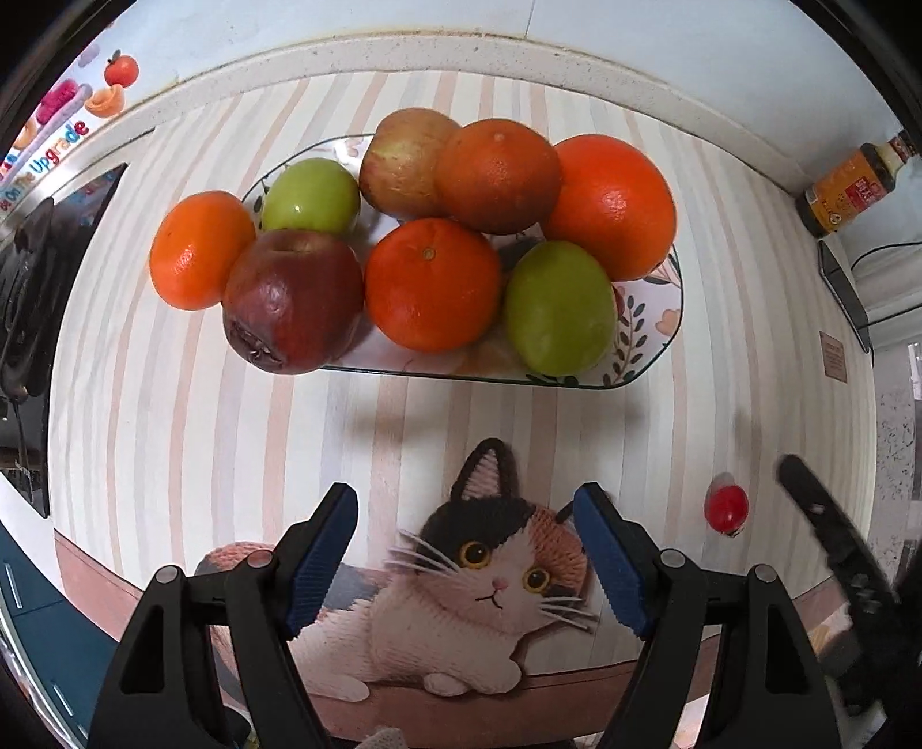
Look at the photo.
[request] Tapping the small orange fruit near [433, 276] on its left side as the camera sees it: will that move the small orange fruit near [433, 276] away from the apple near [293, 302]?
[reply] yes
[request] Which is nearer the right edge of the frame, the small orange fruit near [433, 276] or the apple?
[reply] the small orange fruit
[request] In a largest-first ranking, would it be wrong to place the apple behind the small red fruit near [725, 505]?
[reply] yes
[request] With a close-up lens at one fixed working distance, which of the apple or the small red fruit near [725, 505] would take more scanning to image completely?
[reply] the apple
